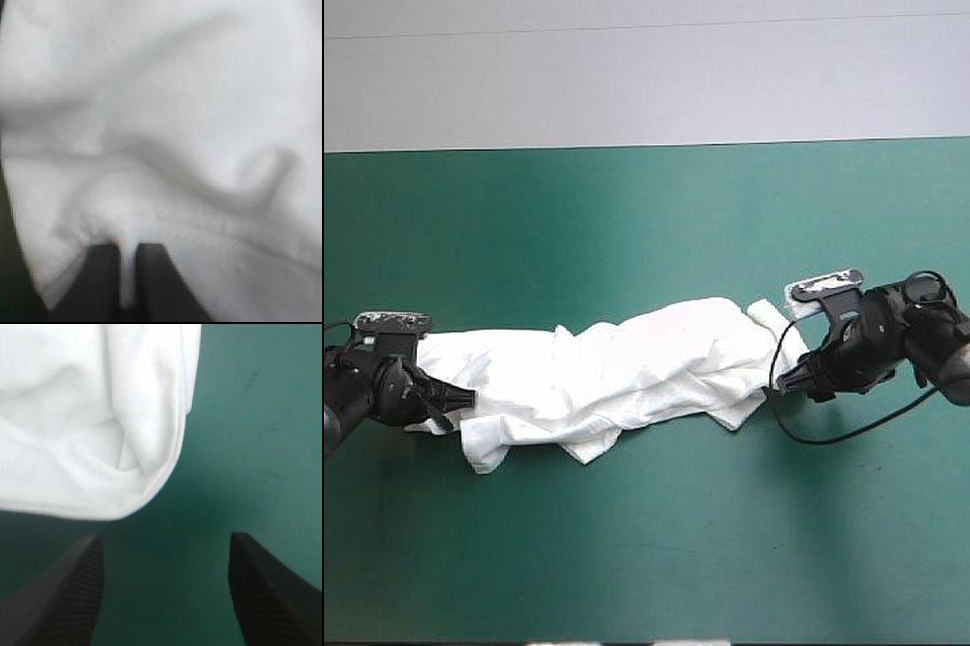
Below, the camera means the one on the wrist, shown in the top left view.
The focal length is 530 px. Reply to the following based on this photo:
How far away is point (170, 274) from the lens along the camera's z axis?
10.1 cm

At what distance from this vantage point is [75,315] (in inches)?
3.39

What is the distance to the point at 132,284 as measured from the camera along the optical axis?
11.1 cm

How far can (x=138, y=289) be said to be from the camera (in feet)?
0.341

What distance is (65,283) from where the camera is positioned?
113 mm

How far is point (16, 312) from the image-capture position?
0.116m

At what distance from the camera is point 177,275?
10.1 cm

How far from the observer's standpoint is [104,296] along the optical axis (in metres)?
0.093

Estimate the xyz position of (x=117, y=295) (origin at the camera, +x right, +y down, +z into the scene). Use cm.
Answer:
(-0.8, 2.5, 10.0)

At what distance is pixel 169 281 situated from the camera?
9.8cm
